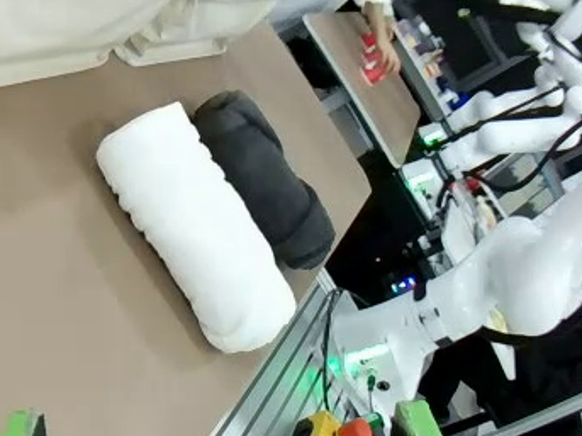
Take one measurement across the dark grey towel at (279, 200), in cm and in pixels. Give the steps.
Actual size ≈ 21.8 cm
Edges: (214, 95), (320, 265)
Size in the image = sqrt((320 - 214)^2 + (265 - 95)^2) = 200 px
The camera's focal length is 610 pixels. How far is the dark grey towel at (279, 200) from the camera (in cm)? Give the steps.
Depth = focal length * actual size / size in the image = 610 * 21.8 / 200 = 66.5 cm
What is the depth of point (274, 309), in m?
0.493
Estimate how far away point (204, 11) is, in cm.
61.2
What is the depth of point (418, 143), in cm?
250.2
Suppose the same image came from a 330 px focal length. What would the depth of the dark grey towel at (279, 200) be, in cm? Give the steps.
Depth = focal length * actual size / size in the image = 330 * 21.8 / 200 = 36.0 cm
